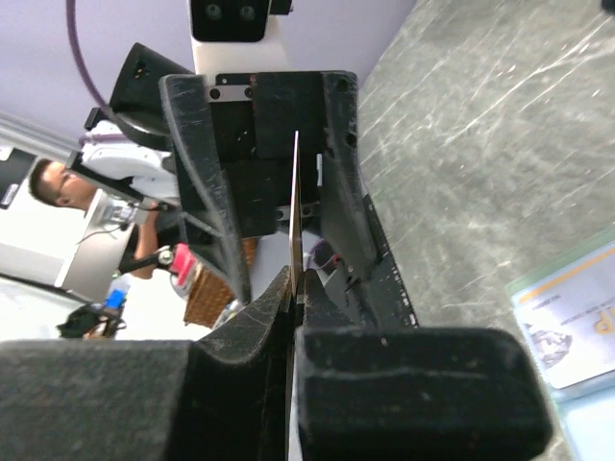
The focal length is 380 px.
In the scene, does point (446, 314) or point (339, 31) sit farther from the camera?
point (339, 31)

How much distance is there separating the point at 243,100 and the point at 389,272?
0.263 meters

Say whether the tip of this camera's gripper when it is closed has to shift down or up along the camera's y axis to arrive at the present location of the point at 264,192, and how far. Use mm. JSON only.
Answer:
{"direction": "up", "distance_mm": 38}

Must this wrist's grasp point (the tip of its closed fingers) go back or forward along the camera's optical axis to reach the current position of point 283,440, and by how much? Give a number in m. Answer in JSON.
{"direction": "back", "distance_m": 0.070}

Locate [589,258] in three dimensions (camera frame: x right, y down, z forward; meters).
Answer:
(0.171, 0.019, 0.232)

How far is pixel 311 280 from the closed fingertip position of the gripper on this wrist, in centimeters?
2.0

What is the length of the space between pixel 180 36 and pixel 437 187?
491mm

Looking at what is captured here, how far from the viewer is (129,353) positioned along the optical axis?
3.3 centimetres

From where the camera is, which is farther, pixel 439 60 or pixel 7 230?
pixel 7 230

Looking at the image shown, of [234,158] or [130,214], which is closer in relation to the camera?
[234,158]

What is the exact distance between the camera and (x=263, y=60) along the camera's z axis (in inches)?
8.77

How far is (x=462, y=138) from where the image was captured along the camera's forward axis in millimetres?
387

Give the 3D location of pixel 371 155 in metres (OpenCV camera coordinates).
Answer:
(0.082, -0.106, 0.549)

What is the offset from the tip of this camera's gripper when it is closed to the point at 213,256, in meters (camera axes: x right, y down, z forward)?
(-0.050, -0.002, 0.049)

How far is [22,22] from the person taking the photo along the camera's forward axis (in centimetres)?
57.7

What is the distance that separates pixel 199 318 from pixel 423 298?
0.691 metres

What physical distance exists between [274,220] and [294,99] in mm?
72

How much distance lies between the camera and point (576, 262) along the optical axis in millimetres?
238

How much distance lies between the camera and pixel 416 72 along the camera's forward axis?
0.516 m

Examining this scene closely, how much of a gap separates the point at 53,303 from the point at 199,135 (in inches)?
136.09

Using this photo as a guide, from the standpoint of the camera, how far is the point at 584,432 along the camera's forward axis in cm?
20.2

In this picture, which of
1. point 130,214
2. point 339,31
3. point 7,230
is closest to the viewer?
point 339,31

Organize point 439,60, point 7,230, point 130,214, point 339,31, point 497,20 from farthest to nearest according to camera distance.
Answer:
1. point 7,230
2. point 130,214
3. point 339,31
4. point 439,60
5. point 497,20

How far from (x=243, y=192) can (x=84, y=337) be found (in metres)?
3.084

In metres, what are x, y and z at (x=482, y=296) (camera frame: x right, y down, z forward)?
(0.134, 0.055, 0.300)

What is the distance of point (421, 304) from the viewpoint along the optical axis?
35.7 cm

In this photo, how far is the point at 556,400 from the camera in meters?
0.220
